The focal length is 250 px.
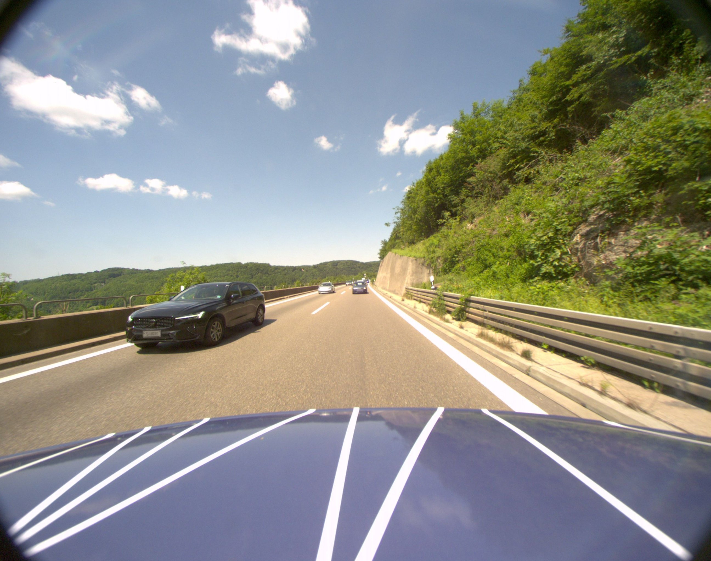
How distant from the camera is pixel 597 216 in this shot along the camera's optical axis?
22.5ft

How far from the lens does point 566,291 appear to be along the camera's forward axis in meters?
6.75

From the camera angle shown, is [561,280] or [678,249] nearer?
[678,249]

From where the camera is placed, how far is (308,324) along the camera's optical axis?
31.7 ft

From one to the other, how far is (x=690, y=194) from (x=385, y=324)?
7.80 meters

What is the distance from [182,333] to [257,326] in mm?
3428

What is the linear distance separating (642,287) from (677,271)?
2.03 ft

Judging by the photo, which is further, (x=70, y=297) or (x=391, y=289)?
(x=391, y=289)

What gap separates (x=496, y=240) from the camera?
13456 mm

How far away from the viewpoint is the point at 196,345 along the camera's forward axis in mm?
5761

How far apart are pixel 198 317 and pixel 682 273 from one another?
9.65 meters

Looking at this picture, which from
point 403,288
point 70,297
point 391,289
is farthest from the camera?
point 391,289

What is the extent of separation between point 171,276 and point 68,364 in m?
14.4

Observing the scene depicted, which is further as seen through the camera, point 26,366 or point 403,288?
point 403,288

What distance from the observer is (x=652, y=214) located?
221 inches

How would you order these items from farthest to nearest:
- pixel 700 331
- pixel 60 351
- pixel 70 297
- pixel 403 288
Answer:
pixel 403 288 > pixel 70 297 > pixel 60 351 > pixel 700 331

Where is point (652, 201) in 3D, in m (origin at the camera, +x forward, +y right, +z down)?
(5.75, 6.81, -1.89)

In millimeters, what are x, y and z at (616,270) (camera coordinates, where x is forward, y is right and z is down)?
(5333, 5541, -267)

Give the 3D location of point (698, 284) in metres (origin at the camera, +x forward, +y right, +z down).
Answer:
(4.20, 5.74, 0.02)

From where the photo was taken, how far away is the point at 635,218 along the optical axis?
5874 millimetres

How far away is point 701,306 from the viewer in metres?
3.44

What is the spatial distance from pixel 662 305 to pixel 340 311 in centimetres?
1077

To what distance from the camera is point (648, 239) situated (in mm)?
4944
